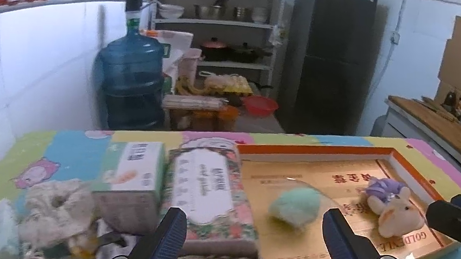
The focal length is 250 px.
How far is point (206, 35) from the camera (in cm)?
200.6
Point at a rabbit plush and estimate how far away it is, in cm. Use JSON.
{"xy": [395, 212], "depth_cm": 26.4}
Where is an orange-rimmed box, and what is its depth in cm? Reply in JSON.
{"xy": [352, 193], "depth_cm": 33.9}
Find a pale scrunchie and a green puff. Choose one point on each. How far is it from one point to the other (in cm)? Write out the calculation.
Pale scrunchie: pixel (55, 209), depth ~ 18.5 cm
Green puff: pixel (296, 207), depth ~ 25.5 cm
Gap in the image plane ~ 24.4 cm
Depth gap = 25.5 - 18.5 = 7.0 cm
Straight-line distance = sqrt(gap in the image plane**2 + depth gap**2) = sqrt(24.4**2 + 7.0**2) = 25.4 cm
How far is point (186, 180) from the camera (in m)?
0.236
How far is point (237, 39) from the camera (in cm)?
210.3
